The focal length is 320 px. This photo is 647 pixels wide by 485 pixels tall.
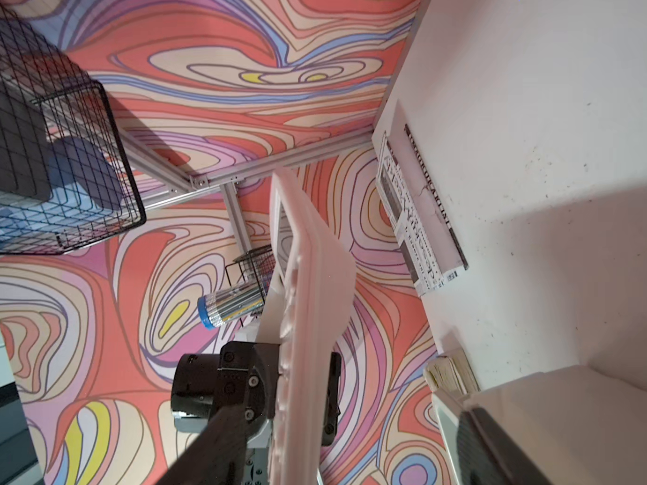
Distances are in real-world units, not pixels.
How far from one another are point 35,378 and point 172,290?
0.33 m

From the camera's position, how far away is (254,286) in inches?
26.65

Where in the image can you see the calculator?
[312,308]

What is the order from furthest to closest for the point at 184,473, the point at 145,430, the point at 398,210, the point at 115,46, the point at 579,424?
1. the point at 145,430
2. the point at 398,210
3. the point at 115,46
4. the point at 579,424
5. the point at 184,473

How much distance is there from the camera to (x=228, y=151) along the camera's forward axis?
0.71m

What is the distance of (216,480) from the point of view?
85mm

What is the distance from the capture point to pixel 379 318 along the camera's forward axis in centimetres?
79.3

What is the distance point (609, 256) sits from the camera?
219mm

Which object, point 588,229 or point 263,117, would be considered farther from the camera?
point 263,117

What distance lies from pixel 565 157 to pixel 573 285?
0.11 meters

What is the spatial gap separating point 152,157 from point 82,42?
23.2 cm

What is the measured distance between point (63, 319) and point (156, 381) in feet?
0.80

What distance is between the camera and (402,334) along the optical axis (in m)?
0.79

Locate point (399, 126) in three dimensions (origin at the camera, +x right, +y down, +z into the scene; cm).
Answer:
(14.2, -19.8, 57.0)

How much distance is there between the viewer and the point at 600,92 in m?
0.19

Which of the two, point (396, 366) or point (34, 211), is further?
point (396, 366)

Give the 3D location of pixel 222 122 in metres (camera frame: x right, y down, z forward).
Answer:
(-0.179, -0.202, 0.597)

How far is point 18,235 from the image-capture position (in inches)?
10.62
